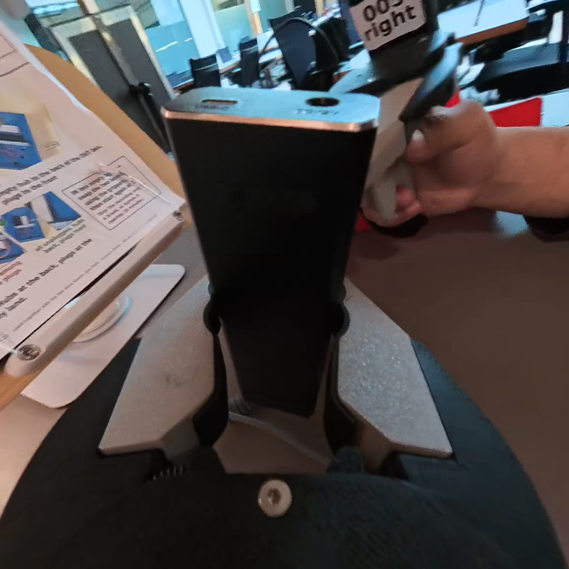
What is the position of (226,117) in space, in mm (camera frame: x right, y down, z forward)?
(-13, -37, 65)

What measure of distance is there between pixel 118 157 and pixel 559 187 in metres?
0.419

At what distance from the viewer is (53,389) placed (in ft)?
0.955

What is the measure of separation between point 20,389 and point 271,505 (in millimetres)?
254

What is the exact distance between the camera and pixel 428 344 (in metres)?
0.219

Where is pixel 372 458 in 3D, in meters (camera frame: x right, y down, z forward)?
(0.021, 0.041, 0.064)

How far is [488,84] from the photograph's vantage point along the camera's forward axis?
5.289ft

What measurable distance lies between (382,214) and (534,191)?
163 millimetres

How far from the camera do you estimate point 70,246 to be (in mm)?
253

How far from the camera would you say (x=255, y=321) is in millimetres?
113

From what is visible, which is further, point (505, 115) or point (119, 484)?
point (505, 115)

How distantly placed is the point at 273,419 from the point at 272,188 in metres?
0.185

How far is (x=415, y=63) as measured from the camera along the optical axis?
0.557ft

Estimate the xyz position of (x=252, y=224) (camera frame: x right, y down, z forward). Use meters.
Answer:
(-0.010, -0.017, 0.082)

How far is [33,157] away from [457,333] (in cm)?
40.3

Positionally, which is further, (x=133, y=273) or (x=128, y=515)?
(x=133, y=273)

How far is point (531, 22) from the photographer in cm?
182.6

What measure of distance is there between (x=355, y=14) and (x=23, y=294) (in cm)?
31.5

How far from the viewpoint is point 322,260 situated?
0.284 ft

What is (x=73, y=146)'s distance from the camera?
28.9 cm
